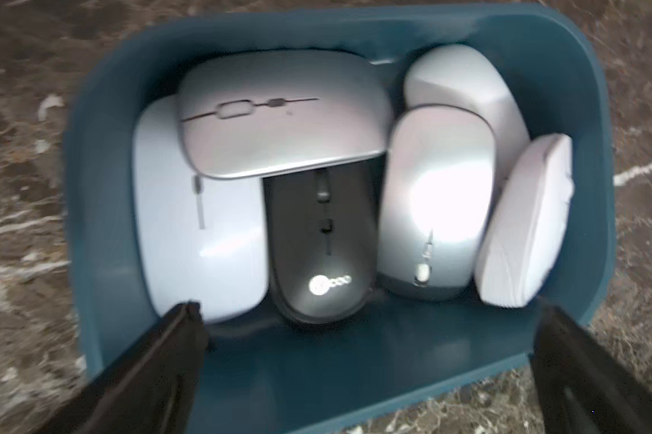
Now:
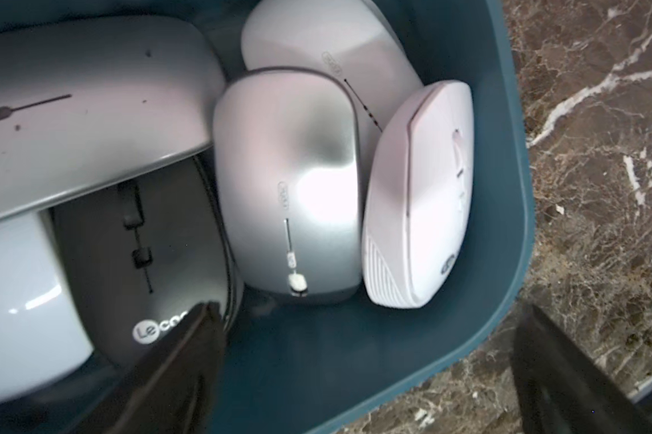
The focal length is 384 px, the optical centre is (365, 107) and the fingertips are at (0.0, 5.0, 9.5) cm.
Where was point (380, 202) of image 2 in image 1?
[512, 210]
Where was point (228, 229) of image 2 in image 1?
[383, 218]
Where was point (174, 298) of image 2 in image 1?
[341, 263]
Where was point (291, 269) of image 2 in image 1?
[424, 259]
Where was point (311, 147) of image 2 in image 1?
[463, 165]
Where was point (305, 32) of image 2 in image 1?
[456, 84]
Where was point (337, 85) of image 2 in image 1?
[486, 123]
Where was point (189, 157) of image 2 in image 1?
[372, 158]
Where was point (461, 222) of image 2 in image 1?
[559, 243]
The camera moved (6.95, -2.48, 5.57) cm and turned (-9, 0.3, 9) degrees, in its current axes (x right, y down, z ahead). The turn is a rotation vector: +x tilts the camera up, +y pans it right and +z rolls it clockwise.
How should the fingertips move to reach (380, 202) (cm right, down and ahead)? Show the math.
Match in image 1: (512, 210)
Lens distortion: small
Without the rotation = (512, 210) rotated by (9, -0.3, -9) degrees = (515, 124)
Shift in x = 515 - 380 = 135 px
Pixels from centre = 515 - 365 = 150 px
Depth = (focal length * move right - pixels from centre * move ahead) / shift = (384 * 6.95 - 150 * 5.57) / 135 = (2668.8 - 835.5) / 135 = 1833.3 / 135 = 13.6 cm
Right of the camera ≈ 0.6 cm
Down from the camera ≈ 3.2 cm
Offset = (right, down, depth) - fingertips = (0.6, 3.2, 13.6) - (0.0, 5.0, 9.5) = (0.6, -1.8, 4.1) cm
Would the fingertips close on that exact spot? no
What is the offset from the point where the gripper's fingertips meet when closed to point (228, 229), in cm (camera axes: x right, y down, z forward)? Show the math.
Match in image 1: (383, 218)
Lens distortion: small
Without the rotation = (383, 218) rotated by (9, -0.3, -9) degrees = (392, 151)
Shift in x = 392 - 228 = 164 px
Pixels from centre = 392 - 365 = 27 px
Depth = (focal length * move right - pixels from centre * move ahead) / shift = (384 * 6.95 - 27 * 5.57) / 164 = (2668.8 - 150.39) / 164 = 2518.41 / 164 = 15.4 cm
Right of the camera ≈ -5.5 cm
Down from the camera ≈ 4.6 cm
Offset = (right, down, depth) - fingertips = (-5.5, 4.6, 15.4) - (0.0, 5.0, 9.5) = (-5.5, -0.4, 5.9) cm
Would the fingertips close on that exact spot? no
